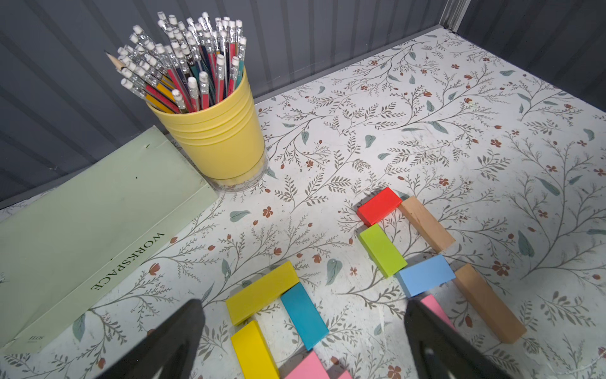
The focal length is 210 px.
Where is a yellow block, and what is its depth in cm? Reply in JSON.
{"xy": [268, 288], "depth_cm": 26.1}
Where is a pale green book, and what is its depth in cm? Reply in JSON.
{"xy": [74, 242], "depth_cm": 28.1}
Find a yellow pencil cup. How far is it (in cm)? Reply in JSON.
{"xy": [217, 135], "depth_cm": 24.3}
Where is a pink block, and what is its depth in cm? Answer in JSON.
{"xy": [308, 367], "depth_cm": 22.0}
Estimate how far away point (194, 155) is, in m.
0.273
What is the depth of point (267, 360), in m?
0.226
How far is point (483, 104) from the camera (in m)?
0.410
